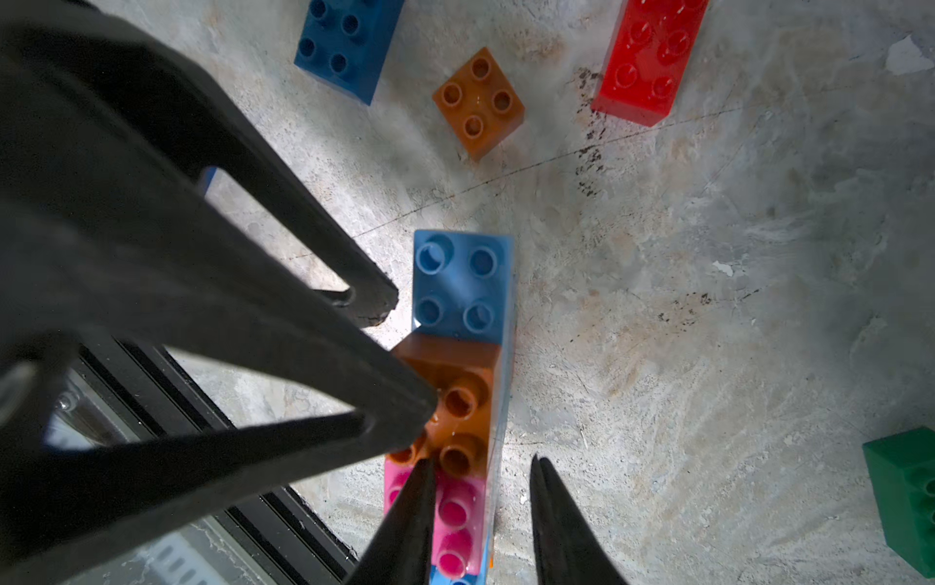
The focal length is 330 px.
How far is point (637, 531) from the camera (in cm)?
20.4
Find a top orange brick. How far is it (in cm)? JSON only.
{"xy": [482, 108], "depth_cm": 15.0}
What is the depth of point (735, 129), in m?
0.161
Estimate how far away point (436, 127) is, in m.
0.171
